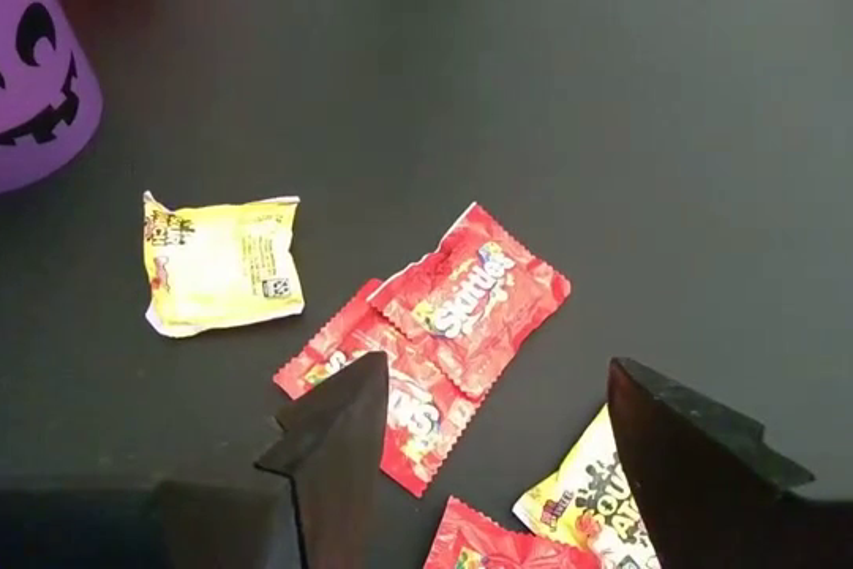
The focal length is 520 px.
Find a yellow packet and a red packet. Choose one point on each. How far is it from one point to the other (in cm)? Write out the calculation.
Yellow packet: at (220, 266), depth ≈ 24.4 cm
Red packet: at (469, 299), depth ≈ 25.5 cm
Gap in the image plane ≈ 12.0 cm
Depth gap = 25.5 − 24.4 = 1.1 cm
Total distance = √(gap in the image plane² + depth gap²) = √(12.0² + 1.1²) = 12.1 cm
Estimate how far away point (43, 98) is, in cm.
24.1
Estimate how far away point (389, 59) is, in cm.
32.8
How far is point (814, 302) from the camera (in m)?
0.285
